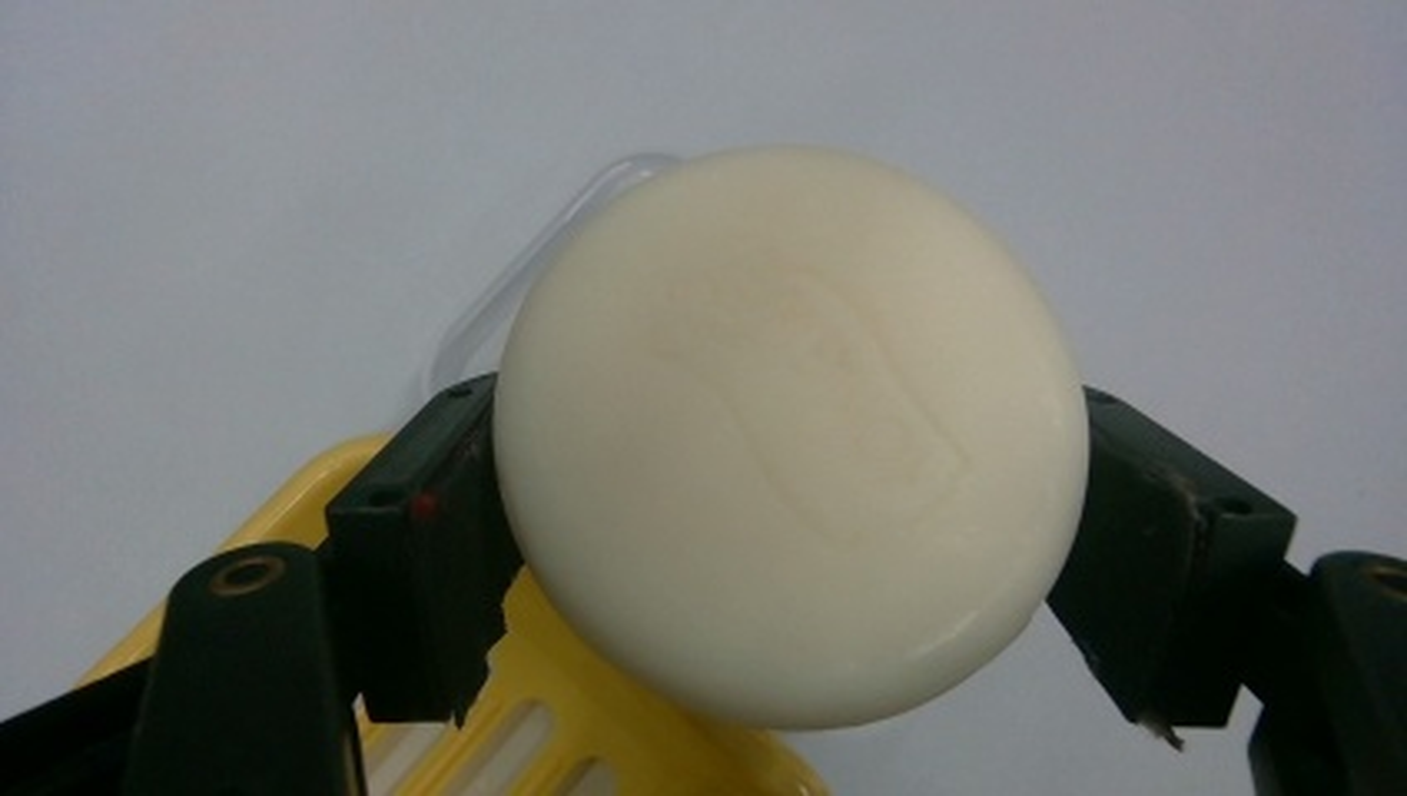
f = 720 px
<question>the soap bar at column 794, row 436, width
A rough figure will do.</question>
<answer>~6 centimetres</answer>
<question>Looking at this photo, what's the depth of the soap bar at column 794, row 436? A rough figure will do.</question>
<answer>~7 centimetres</answer>
